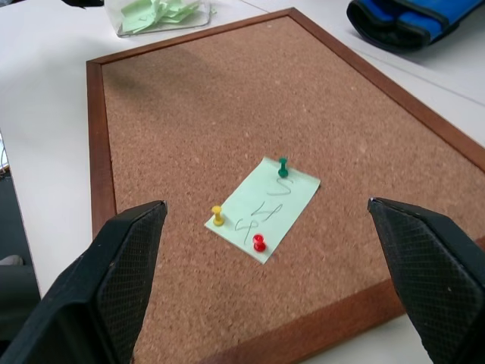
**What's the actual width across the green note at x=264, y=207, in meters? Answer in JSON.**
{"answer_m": 0.05}

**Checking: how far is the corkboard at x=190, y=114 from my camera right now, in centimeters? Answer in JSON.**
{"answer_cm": 28}

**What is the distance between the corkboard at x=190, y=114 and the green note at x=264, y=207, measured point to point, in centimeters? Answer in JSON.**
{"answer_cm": 13}

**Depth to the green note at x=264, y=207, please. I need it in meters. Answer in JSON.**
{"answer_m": 0.21}

